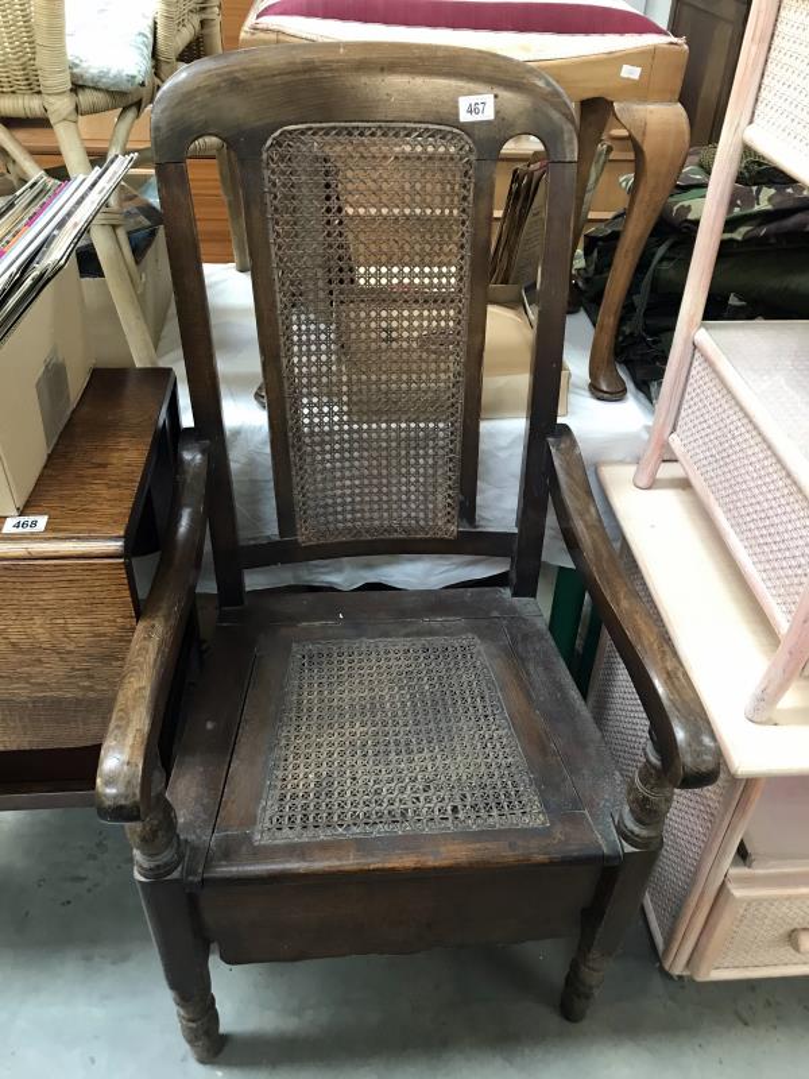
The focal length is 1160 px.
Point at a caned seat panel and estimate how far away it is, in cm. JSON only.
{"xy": [399, 751], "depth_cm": 129.8}
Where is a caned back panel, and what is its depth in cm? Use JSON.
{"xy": [363, 278], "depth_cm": 135.7}
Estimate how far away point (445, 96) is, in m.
1.25
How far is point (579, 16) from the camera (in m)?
1.54
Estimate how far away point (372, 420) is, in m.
1.44
